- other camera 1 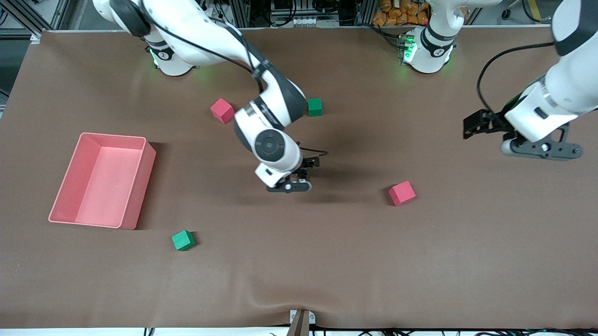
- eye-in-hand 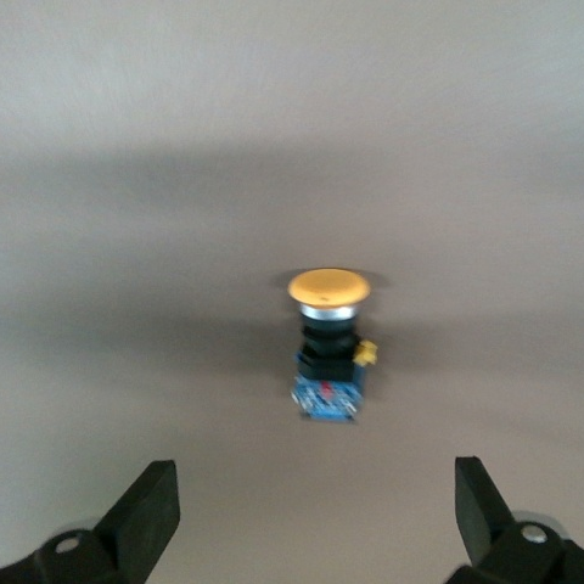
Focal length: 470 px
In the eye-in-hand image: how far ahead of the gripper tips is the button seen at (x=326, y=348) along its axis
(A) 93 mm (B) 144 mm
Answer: A
